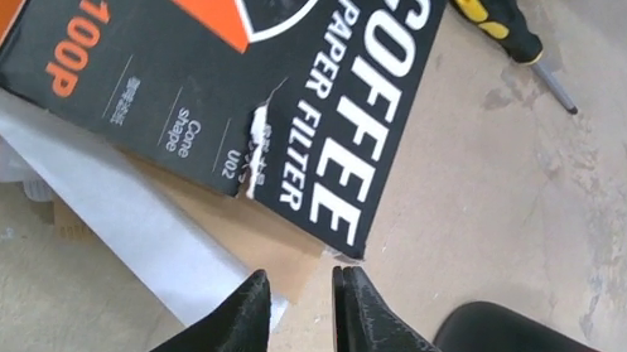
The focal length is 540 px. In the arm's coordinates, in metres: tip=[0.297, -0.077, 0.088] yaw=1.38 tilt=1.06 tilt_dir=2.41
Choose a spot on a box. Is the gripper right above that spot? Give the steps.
Box: pixel (225, 39)
Spot straight below the gripper: (174, 250)
Offset right in the image ≈ -0.014 m (as if seen from straight overhead; perspective puts the point's pixel right of the landing spot)
Offset up in the image ≈ 0.066 m
Image right, in the arm's axes = (cos(yaw), sin(yaw)) = (cos(1.38), sin(1.38)) = (0.190, 0.982)
Image up, in the arm's axes = (-sin(yaw), cos(yaw)) = (-0.982, 0.190)
Move = offset right × image right + offset up × image up = -0.014 × (0.190, 0.982) + 0.066 × (-0.982, 0.190) = (-0.067, -0.001) m
Target = tip + move = (0.297, -0.077) + (-0.067, -0.001) = (0.230, -0.078) m
Distance to move = √((-0.067)² + (-0.001)²) = 0.067 m
Lined up (within 0.02 m)? 0.067 ≥ 0.02, so no
